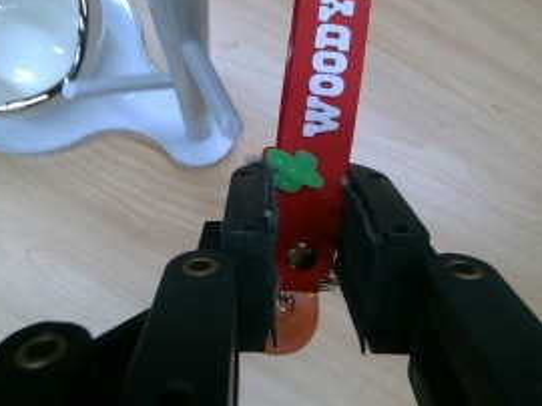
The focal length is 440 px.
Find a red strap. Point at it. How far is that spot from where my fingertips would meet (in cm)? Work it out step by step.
Where the fingertips would meet: pixel (304, 210), depth ~ 11.2 cm
Red strap: pixel (310, 157), depth ~ 9.3 cm
Ahead = object depth - fingertip depth = 9.3 - 11.2 = -1.9 cm
Right of the fingertips ~ 0.0 cm
Down from the fingertips ~ -1.2 cm
Straight-line distance = sqrt(ahead**2 + right**2 + down**2) = sqrt((-1.9)**2 + 0.0**2 + (-1.2)**2) = 2.2 cm
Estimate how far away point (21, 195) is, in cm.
33.1
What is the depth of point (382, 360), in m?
0.34
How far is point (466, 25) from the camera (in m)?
0.38
